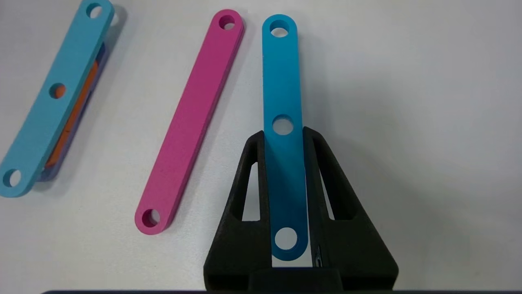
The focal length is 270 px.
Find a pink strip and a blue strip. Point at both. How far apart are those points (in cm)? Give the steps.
Pink strip: pixel (207, 79), depth ≈ 14.5 cm
Blue strip: pixel (282, 83), depth ≈ 12.9 cm
Difference in the image plane ≈ 4.0 cm
Depth difference = 14.5 − 12.9 = 1.6 cm
Total distance = √(difference in the image plane² + depth difference²) = √(4.0² + 1.6²) = 4.3 cm
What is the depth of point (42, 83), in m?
0.159
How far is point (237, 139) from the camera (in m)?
0.143
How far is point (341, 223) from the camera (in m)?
0.084
